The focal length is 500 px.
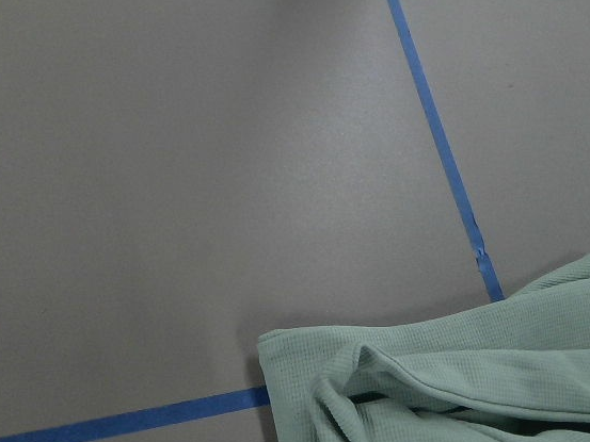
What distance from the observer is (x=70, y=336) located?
26.3 cm

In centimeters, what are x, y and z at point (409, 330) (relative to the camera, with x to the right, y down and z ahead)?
(6.6, 6.4, 28.7)

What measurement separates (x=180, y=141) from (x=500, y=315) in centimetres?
22.7

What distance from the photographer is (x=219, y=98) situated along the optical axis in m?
0.335

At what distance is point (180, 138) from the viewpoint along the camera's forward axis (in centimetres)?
31.8

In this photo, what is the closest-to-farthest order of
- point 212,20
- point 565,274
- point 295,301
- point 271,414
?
point 271,414 < point 295,301 < point 565,274 < point 212,20

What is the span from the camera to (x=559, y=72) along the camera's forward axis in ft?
1.301

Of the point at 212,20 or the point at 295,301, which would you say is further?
the point at 212,20

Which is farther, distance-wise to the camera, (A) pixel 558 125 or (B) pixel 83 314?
(A) pixel 558 125

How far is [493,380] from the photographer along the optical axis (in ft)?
0.933

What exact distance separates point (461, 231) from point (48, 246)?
252 millimetres

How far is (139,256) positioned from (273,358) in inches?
3.81

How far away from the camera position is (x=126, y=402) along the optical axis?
0.834 ft

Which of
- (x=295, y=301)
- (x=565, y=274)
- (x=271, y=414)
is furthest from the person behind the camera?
(x=565, y=274)

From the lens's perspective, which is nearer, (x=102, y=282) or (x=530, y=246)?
(x=102, y=282)

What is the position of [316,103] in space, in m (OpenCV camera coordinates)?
(0.015, -0.081, 0.345)

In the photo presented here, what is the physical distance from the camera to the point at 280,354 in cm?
27.0

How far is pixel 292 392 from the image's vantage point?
0.263 m

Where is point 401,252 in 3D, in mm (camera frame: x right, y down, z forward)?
(67, 20, 312)

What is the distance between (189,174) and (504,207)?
0.211 meters

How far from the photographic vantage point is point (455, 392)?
277 mm

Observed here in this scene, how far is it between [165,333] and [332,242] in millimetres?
112

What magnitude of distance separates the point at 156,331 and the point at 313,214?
116 millimetres
